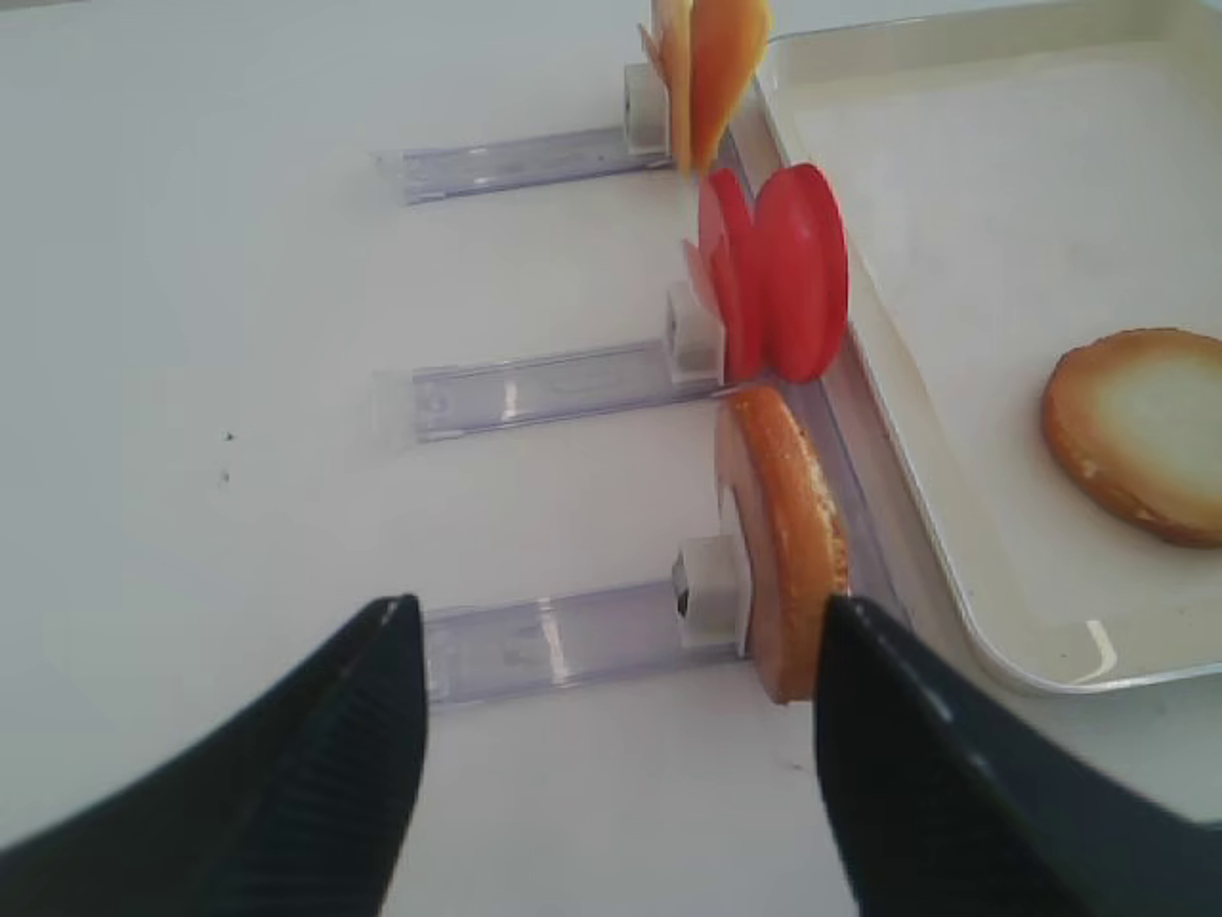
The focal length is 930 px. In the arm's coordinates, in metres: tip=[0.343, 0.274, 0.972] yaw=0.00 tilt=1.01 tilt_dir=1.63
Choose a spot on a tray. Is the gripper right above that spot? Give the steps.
Tray: pixel (1020, 157)
Where the gripper would land: (674, 906)
Offset right in the picture ≈ 0.188 m
Offset up in the picture ≈ 0.331 m
Picture right, in the arm's axes = (cos(yaw), sin(yaw)) = (cos(0.00), sin(0.00)) = (1.000, 0.000)
Picture up, in the arm's axes = (-sin(yaw), cos(yaw)) = (0.000, 1.000)
Move = offset right * picture right + offset up * picture up = 0.188 * (1.000, 0.000) + 0.331 * (0.000, 1.000) = (0.188, 0.331) m
New position = tip + move = (0.343, 0.274) + (0.188, 0.331) = (0.531, 0.605) m
Distance to move = sqrt(0.188^2 + 0.331^2) = 0.381 m
Lined up (within 0.02 m)? 0.381 >= 0.02, so no
